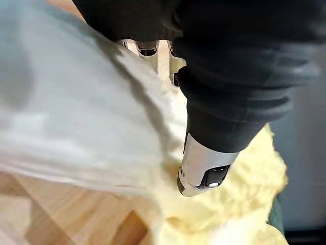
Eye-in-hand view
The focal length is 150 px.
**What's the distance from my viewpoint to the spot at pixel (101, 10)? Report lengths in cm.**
Somewhere near 7.4 cm.

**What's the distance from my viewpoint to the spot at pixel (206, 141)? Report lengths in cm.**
Somewhere near 7.2 cm.

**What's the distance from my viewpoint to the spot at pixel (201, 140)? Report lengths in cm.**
Somewhere near 7.2 cm.

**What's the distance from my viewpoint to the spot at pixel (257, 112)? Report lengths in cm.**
Somewhere near 6.1 cm.

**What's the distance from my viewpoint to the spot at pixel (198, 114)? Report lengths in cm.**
Somewhere near 7.0 cm.

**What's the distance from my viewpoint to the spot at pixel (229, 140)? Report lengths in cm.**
Somewhere near 7.2 cm.

